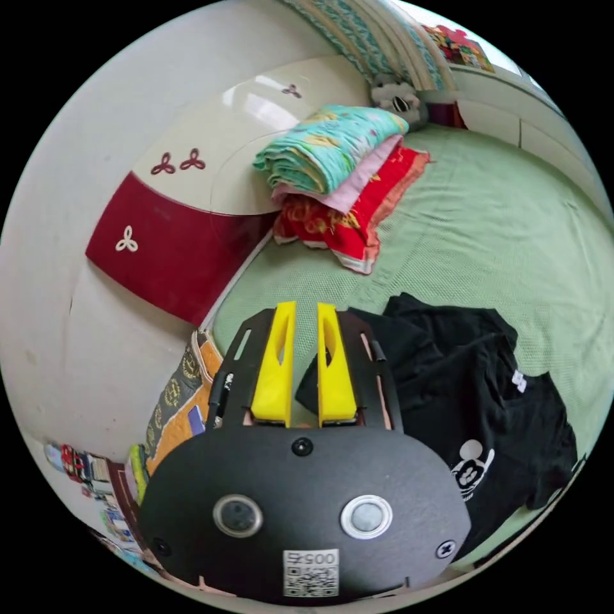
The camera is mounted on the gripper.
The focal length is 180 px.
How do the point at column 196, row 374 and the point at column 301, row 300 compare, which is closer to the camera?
the point at column 301, row 300

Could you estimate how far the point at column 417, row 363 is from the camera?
26.4 cm

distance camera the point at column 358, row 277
44.7 cm

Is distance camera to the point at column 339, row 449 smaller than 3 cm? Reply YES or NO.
NO

